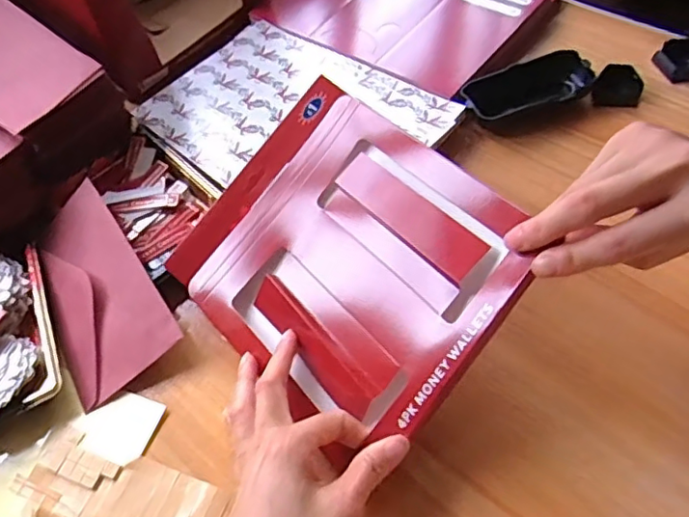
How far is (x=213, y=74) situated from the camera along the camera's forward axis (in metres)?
0.590

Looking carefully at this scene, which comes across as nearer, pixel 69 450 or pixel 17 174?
pixel 69 450

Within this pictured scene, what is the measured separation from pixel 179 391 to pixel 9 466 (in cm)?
12.4

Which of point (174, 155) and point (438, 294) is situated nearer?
point (438, 294)

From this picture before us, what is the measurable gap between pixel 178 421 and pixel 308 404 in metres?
0.102

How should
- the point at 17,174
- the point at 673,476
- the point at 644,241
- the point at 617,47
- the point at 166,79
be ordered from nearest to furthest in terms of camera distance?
the point at 644,241
the point at 673,476
the point at 17,174
the point at 617,47
the point at 166,79

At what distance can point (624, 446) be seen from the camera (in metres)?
0.365

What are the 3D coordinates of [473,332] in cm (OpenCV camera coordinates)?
(7.3, 4.2, 33.6)

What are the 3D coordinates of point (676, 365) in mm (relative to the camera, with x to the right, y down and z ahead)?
(217, 70, 388)

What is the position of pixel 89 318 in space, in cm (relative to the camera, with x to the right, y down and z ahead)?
(-19.6, 4.6, 45.7)

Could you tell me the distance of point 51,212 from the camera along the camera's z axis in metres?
0.516

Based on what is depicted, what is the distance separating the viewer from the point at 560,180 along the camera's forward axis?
482 mm

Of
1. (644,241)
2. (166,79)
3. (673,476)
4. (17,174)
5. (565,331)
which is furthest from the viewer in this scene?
(166,79)

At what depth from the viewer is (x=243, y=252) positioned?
17.69 inches

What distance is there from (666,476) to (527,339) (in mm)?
114

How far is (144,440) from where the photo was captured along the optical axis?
0.411m

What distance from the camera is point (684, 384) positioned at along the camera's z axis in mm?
381

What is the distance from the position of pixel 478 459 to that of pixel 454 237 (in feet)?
0.461

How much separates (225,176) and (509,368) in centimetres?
27.8

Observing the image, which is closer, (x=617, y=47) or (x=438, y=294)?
(x=438, y=294)

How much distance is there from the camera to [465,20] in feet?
1.905

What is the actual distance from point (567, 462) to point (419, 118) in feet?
0.988

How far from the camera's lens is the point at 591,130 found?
510 millimetres
